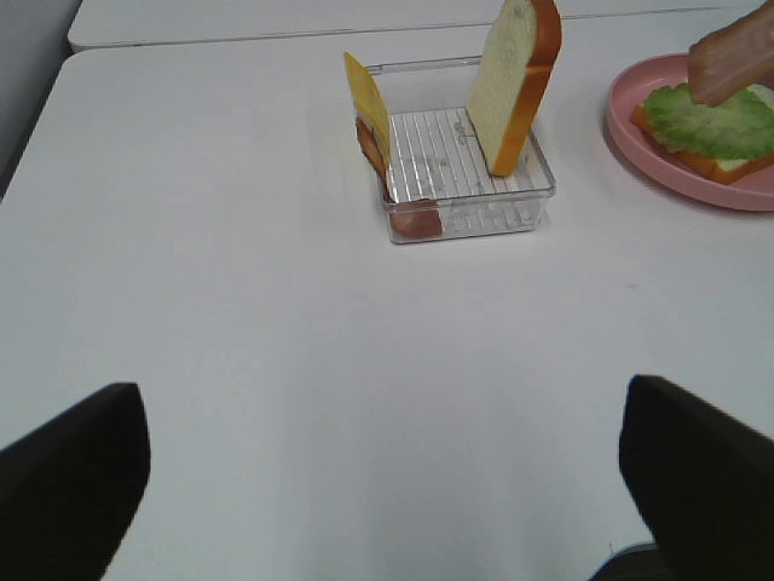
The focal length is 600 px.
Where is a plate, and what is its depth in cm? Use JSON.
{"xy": [751, 193], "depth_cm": 47.4}
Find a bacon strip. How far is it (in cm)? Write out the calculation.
Location: (732, 57)
Edge pixels: (721, 29), (752, 82)
Apparent size = √((752 − 721)² + (82 − 29)²) = 61 px
Real size ≈ 4.8 cm
Distance from the camera = focal length × real size ÷ apparent size = 600 × 4.8 ÷ 61 = 47.2 cm
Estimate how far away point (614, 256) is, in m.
0.472
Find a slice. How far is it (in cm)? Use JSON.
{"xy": [523, 45], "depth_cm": 46.5}
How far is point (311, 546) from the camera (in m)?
0.334
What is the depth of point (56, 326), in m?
0.432
